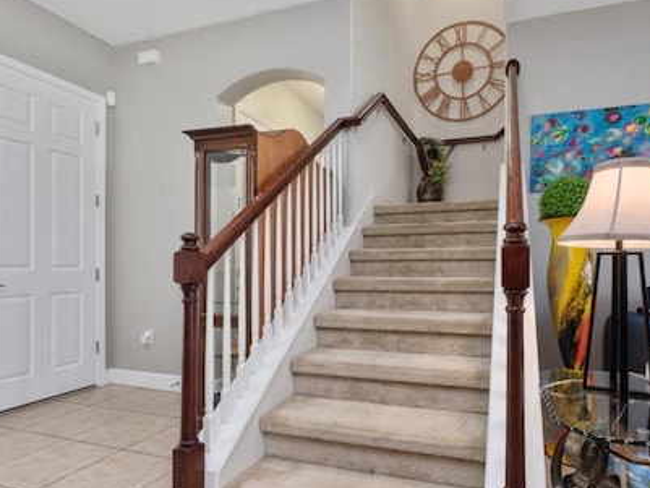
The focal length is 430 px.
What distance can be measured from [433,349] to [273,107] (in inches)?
145

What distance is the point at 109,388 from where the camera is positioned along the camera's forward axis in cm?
373

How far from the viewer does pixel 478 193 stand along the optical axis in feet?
13.5

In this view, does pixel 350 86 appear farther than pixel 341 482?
Yes

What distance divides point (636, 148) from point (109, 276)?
4215mm

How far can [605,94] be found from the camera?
9.38 ft

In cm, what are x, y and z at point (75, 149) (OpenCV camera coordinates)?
(-187, -72, 368)

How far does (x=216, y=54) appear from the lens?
3682 mm

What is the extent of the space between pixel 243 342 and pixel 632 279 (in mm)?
2547

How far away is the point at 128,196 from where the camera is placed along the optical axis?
3918 mm

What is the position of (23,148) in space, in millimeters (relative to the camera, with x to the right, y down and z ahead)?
(-2029, -651, 3355)

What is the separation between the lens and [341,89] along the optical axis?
3.21 m

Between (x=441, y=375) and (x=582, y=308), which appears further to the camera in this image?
(x=582, y=308)

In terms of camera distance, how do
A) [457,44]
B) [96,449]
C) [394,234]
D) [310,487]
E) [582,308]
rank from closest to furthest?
[310,487] < [582,308] < [96,449] < [394,234] < [457,44]

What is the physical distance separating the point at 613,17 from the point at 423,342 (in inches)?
109

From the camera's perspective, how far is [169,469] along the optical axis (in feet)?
7.06

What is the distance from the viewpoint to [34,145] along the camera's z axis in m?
3.42

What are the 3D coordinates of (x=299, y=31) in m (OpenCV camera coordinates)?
(-0.16, -1.61, 3.40)

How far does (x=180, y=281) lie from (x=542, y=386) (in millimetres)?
1396

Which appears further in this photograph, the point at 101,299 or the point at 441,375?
the point at 101,299

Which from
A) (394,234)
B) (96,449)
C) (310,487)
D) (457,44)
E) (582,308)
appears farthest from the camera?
(457,44)

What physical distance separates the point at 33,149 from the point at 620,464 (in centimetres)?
393

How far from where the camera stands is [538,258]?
9.82 feet
